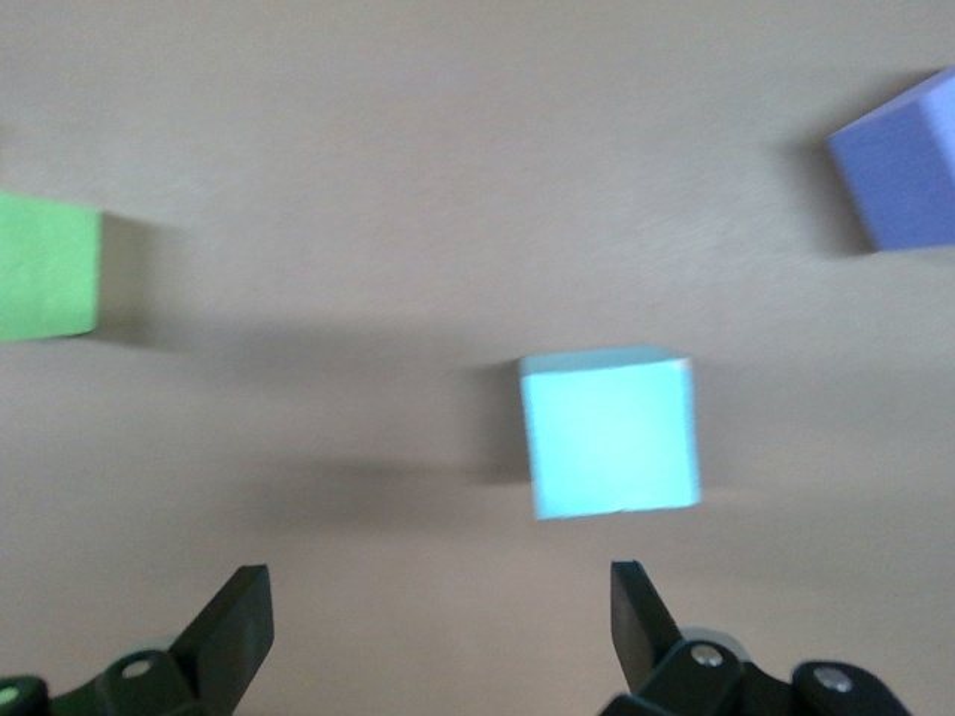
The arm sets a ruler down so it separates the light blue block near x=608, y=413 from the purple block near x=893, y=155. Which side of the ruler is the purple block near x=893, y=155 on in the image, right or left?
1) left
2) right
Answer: 2
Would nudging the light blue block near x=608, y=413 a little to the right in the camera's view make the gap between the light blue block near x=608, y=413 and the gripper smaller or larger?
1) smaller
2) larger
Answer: 2
